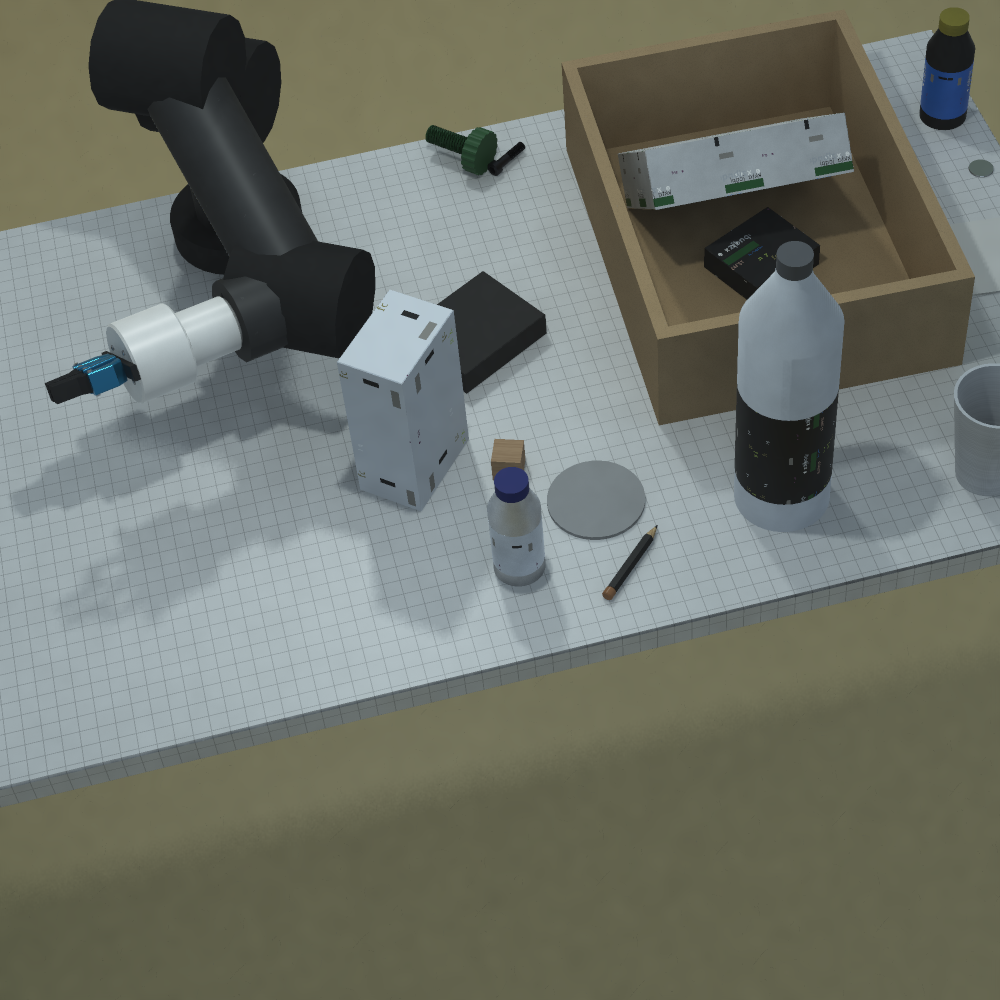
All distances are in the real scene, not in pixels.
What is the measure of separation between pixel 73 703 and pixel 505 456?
17.79 inches

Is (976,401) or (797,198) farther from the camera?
(797,198)

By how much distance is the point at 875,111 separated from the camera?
2157 millimetres

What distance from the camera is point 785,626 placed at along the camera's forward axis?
2.87 metres

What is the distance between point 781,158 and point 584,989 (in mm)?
1039

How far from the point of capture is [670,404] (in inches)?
80.39

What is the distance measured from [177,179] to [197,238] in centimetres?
132.3

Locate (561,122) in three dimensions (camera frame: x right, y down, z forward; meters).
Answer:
(0.066, -0.407, 2.340)

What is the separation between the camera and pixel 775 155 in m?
2.09

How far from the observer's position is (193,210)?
224.0cm

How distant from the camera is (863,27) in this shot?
3.62m

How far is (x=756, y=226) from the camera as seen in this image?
2176 mm

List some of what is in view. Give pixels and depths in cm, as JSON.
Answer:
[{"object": "box", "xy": [491, 327], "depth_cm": 211.8}, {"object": "bolt", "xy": [505, 159], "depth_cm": 229.2}]

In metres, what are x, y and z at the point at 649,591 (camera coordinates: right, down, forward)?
(0.134, 0.082, 1.941)

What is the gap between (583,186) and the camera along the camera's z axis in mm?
2240

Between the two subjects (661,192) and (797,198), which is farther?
(797,198)

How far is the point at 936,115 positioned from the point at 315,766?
3.731 ft

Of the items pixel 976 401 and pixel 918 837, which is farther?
pixel 918 837
